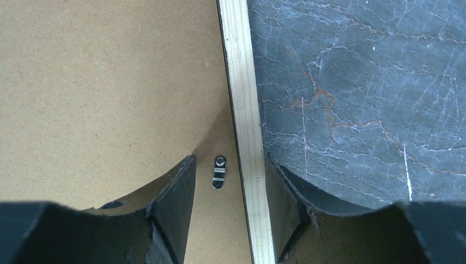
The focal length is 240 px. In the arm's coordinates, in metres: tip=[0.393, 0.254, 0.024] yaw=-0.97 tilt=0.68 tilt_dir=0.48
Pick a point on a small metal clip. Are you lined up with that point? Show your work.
Small metal clip: at (220, 160)
Where the gripper would land if lowered vertically: (227, 153)
Error right in the image ~ -0.005 m
Error up in the image ~ -0.005 m
Image right, in the arm's axes = (cos(yaw), sin(yaw)) = (cos(-0.97), sin(-0.97)) = (0.565, -0.825)
Image up, in the arm's axes = (-sin(yaw), cos(yaw)) = (0.825, 0.565)
Move = error right * image right + error up * image up = -0.005 * (0.565, -0.825) + (-0.005) * (0.825, 0.565) = (-0.007, 0.001) m
New position = tip + move = (0.393, 0.254) + (-0.007, 0.001) = (0.386, 0.255) m
Length of the move = sqrt((-0.007)**2 + 0.001**2) = 0.007 m
Lined up (within 0.02 m)? 0.007 < 0.02, so yes
